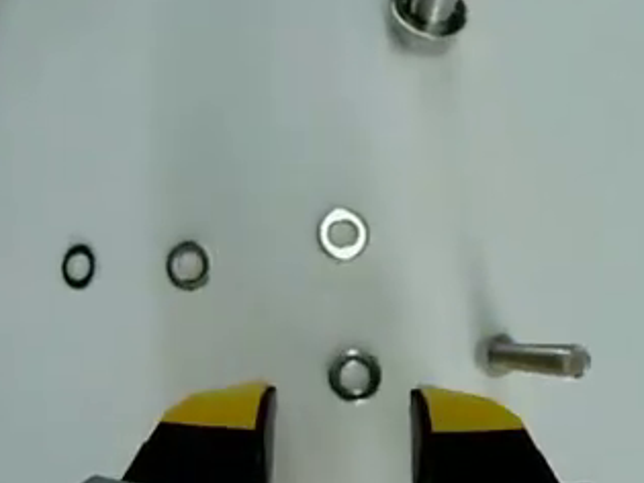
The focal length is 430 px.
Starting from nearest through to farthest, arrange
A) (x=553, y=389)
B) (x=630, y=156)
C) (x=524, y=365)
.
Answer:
(x=524, y=365)
(x=553, y=389)
(x=630, y=156)

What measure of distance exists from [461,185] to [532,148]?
4.0cm

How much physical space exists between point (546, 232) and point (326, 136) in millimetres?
100

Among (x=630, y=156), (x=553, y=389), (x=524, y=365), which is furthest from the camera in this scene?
(x=630, y=156)

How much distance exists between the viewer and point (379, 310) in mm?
157

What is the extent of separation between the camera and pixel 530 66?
0.180m

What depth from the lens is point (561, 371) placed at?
0.099 metres

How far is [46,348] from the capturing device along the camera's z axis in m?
0.153

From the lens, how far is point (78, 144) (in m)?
0.174

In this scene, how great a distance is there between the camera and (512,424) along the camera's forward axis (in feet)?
0.271

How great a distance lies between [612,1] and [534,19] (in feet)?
0.243

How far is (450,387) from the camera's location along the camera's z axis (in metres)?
0.150

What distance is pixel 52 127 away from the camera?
17.6cm

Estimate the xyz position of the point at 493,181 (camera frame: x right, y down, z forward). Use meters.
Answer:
(0.071, -0.024, 0.168)

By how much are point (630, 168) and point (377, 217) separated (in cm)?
13.0

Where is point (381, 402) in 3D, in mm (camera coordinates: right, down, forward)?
(21, 59, 149)

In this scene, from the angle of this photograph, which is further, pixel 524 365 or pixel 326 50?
pixel 326 50

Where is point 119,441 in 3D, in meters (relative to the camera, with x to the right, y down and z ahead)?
(-0.079, 0.080, 0.146)

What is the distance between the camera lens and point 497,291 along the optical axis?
0.517 ft

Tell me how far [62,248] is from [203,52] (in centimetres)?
11.0

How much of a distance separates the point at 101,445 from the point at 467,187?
0.596ft

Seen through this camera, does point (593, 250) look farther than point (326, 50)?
No

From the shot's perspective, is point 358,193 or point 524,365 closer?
point 524,365
